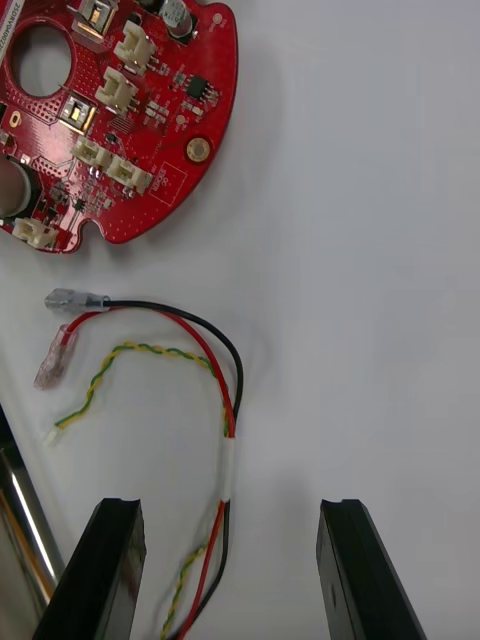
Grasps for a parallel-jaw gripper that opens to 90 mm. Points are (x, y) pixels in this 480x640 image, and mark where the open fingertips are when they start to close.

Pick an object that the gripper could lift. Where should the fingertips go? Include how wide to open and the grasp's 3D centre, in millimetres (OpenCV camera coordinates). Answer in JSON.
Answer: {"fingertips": [[82, 46], [177, 104]], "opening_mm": 29, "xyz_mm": [-26, -62, 98]}

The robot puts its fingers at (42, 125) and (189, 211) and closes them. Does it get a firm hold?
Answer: Yes

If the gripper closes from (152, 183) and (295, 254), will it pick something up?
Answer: No

